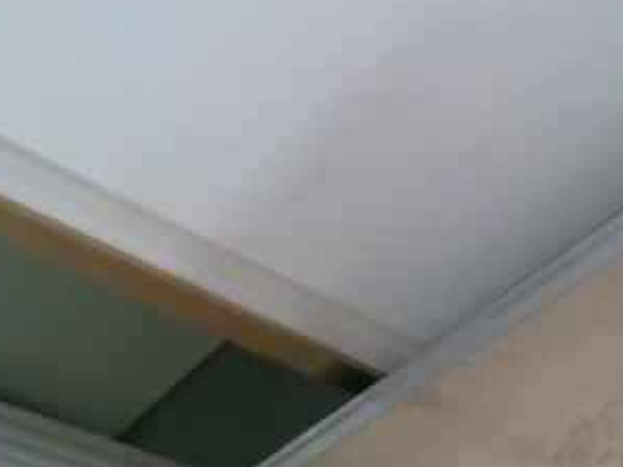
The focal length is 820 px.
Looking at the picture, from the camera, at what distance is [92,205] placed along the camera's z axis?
75.7cm

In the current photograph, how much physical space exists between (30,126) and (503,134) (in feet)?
1.23

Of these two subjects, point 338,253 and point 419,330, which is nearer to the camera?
point 338,253

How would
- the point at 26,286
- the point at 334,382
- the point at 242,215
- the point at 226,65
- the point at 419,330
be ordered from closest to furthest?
the point at 226,65 < the point at 242,215 < the point at 419,330 < the point at 334,382 < the point at 26,286

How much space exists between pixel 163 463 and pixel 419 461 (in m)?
0.37

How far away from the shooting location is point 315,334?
0.86 metres

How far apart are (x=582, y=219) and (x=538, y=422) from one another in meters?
0.20

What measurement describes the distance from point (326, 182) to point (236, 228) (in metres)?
0.10

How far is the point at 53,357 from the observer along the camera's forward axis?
3.43 meters

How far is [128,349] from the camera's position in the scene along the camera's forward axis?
11.042 ft

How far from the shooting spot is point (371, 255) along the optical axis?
77.0cm

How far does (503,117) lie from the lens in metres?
0.64

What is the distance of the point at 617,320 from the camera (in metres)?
0.57

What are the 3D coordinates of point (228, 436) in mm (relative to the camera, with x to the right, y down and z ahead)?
(-298, 730, 2936)

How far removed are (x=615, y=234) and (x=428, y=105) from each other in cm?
17.5

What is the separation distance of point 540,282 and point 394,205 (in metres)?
0.14

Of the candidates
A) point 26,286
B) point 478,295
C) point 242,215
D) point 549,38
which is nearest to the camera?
point 549,38

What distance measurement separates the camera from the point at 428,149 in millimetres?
670

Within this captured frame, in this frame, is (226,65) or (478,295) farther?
(478,295)

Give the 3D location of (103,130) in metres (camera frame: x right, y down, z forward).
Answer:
(-0.164, -0.080, 0.688)

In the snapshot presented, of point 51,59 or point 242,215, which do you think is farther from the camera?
point 242,215

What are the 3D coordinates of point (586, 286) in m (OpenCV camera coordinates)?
(0.211, 0.040, 0.613)

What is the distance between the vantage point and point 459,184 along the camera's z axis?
2.274 ft
